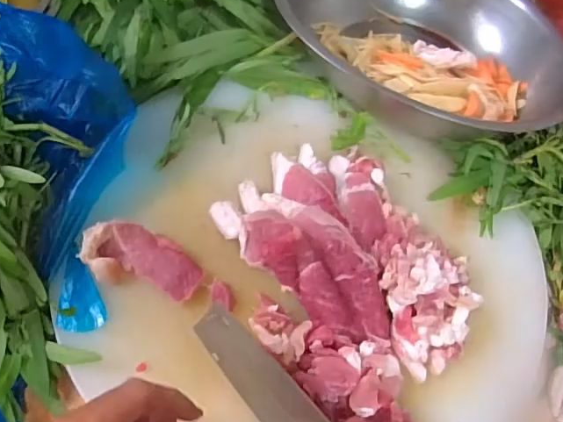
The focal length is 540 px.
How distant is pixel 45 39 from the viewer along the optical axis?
0.423m

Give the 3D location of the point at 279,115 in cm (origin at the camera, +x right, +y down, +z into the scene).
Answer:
(0.0, -9.1, 50.9)

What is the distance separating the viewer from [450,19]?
568mm

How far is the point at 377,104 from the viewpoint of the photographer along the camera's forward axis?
0.471 meters

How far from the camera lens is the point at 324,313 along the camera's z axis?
39.7 cm

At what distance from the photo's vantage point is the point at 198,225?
1.470 ft

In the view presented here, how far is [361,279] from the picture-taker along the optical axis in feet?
1.321

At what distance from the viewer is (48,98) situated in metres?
0.434

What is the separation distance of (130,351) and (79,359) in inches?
1.54

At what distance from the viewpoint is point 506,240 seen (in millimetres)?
460

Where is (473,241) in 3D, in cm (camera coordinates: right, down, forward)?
(16.9, 2.0, 45.6)

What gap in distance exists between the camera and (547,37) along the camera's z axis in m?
0.519

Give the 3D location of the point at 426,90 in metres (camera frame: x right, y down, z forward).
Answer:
(0.138, -0.117, 0.491)
